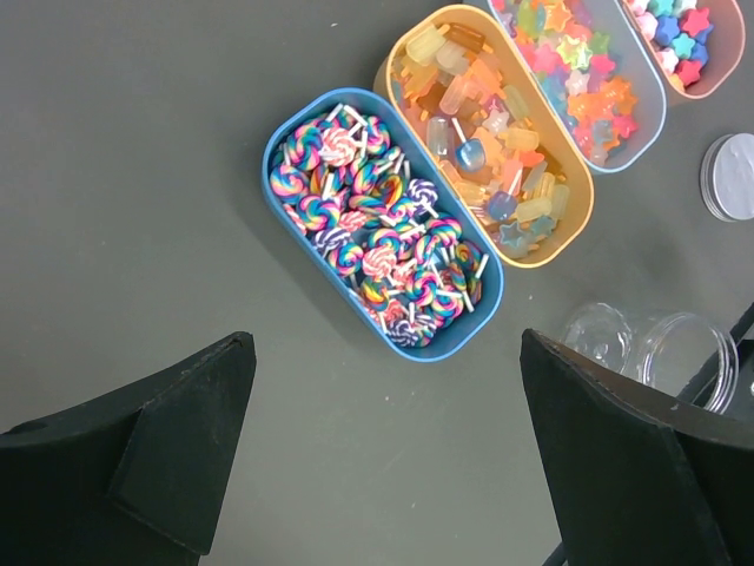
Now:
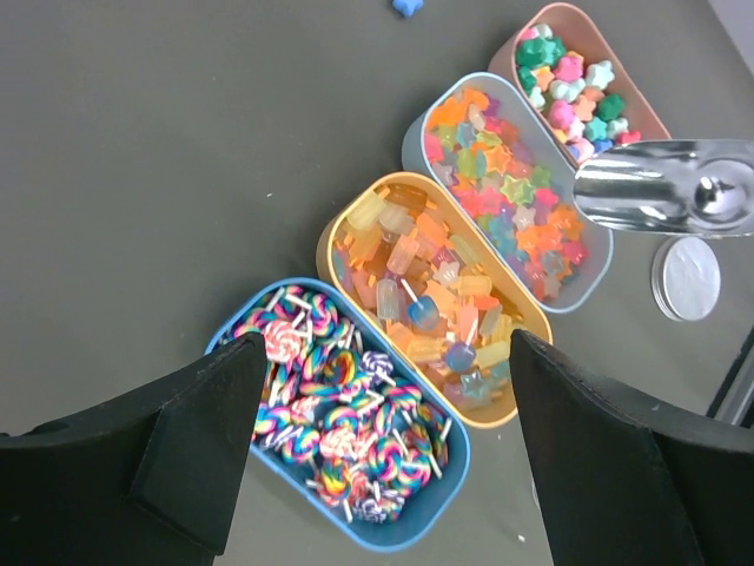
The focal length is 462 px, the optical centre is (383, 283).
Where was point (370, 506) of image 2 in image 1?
[404, 326]
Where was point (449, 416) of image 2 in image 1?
[486, 252]
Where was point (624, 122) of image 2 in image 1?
[694, 1]
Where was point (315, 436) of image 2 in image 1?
[358, 251]
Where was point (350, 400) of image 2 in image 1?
[394, 224]
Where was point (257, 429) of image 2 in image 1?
[308, 226]
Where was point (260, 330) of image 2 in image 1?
[319, 135]
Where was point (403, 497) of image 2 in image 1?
[435, 325]
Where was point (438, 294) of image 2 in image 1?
[486, 140]
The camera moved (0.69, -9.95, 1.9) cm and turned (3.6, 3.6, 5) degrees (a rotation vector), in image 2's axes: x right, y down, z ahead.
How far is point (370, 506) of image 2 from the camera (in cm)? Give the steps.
Same point in image 1: (404, 326)
Lens distortion: small
Corrected for the turn = (404, 326) rotated by (-3.6, -3.6, -5) degrees = (380, 355)
Parallax in y = 355 − 506 = -151 px
Pixels from centre = 355 − 283 = 72 px
Depth = (focal length × move down − pixels from centre × move ahead) ÷ parallax = (462 × (-9.95) − 72 × 1.9) ÷ (-151) = (-4596.9 − 136.8) ÷ (-151) = -4733.7 ÷ (-151) = 31.3 cm
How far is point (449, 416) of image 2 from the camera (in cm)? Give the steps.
Same point in image 1: (486, 252)
Lens distortion: small
Corrected for the turn = (486, 252) rotated by (-3.6, -3.6, -5) degrees = (454, 274)
Parallax in y = 274 − 416 = -142 px
Pixels from centre = 274 − 283 = -9 px
Depth = (focal length × move down − pixels from centre × move ahead) ÷ parallax = (462 × (-9.95) − (-9) × 1.9) ÷ (-142) = (-4596.9 − (-17.1)) ÷ (-142) = -4579.8 ÷ (-142) = 32.3 cm
